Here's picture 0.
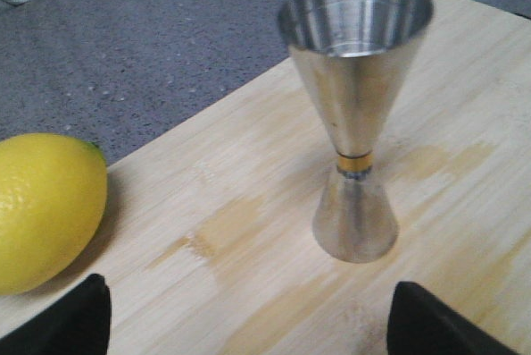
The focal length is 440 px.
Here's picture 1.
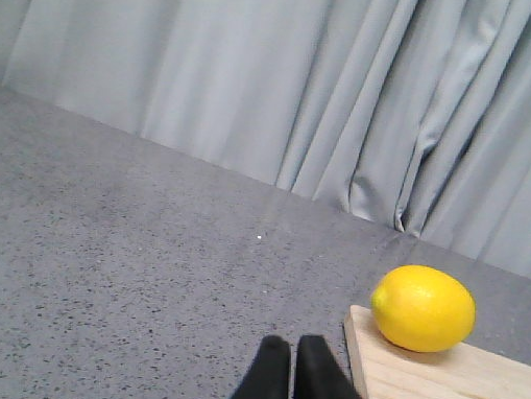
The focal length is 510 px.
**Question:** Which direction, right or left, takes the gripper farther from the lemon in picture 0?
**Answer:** Right

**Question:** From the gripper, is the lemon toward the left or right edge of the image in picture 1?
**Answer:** Right

